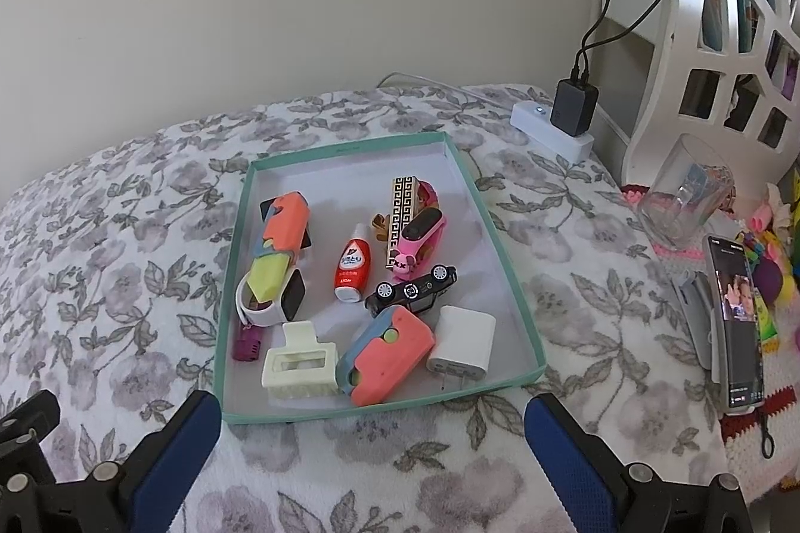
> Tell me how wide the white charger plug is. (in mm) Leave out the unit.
40
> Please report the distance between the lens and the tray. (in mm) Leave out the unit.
274
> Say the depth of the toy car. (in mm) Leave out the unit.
263
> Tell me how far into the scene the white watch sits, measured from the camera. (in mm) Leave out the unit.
265
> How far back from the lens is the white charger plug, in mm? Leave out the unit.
238
